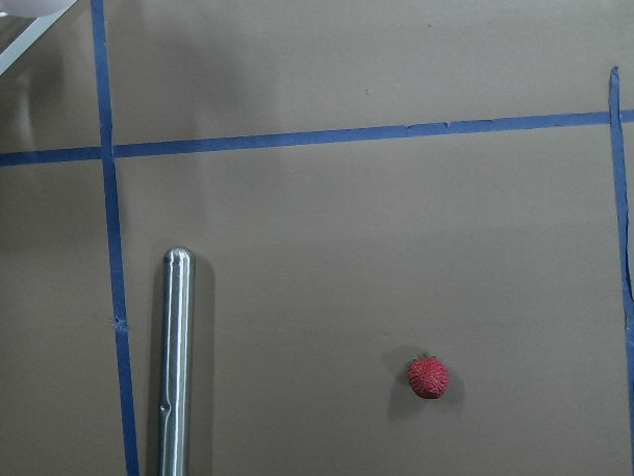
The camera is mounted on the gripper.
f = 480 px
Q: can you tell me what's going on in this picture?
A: it's a look down at a plain brownish surface marked with strips of blue tape. a shiny metal rod lies on the left and a small red strawberry sits towards the lower right. something pale is partly in view at the top left corner.
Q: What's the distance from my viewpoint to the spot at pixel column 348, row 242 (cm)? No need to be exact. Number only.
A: 38
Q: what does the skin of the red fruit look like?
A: bumpy and dotted with seeds
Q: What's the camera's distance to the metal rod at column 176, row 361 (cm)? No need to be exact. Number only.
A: 36
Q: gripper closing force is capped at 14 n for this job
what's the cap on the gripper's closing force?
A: 14 n
